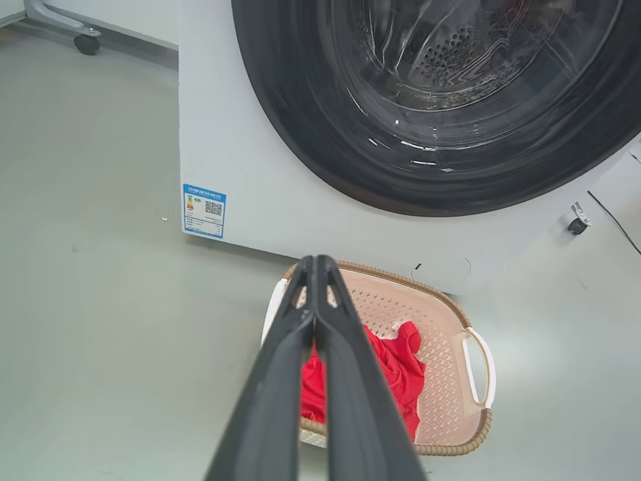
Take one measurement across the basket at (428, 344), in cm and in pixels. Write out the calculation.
Physical size: about 24.7 cm
Endpoints: (400, 276), (473, 449)
Size in the image = sqrt((473 - 400)^2 + (449 - 276)^2) = 188 px
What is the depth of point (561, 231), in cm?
120.5
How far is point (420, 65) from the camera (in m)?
0.41
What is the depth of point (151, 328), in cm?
49.4
